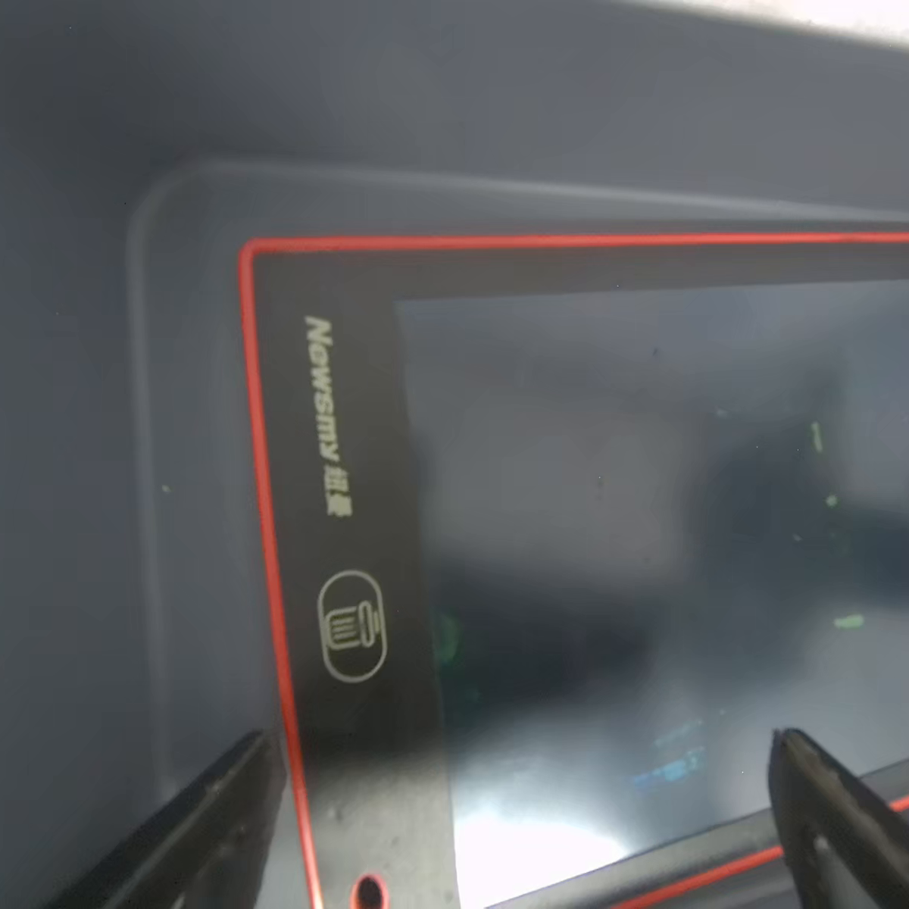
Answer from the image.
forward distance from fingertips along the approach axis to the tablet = 5.9 centimetres
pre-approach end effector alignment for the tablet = Right: 3.9 centimetres and up: 1.8 centimetres
